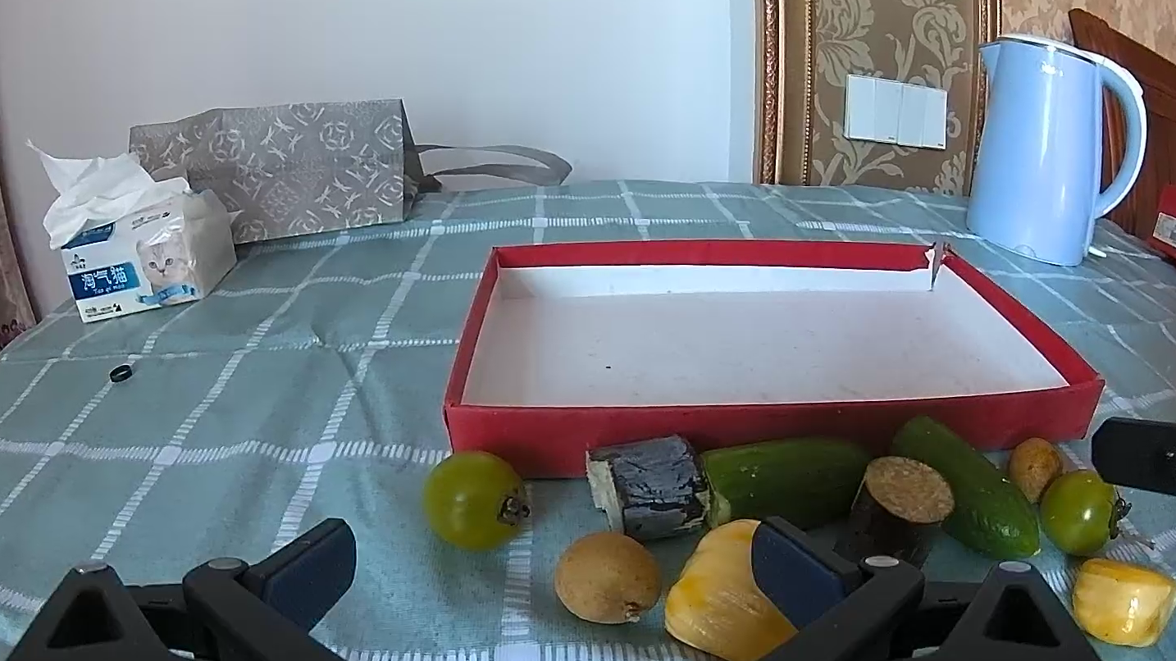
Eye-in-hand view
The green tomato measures 4 centimetres across.
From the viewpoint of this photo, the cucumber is 19 centimetres away.
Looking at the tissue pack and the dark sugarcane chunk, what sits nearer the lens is the dark sugarcane chunk.
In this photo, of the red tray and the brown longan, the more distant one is the red tray.
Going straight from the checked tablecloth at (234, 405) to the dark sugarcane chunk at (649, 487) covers 22 centimetres.
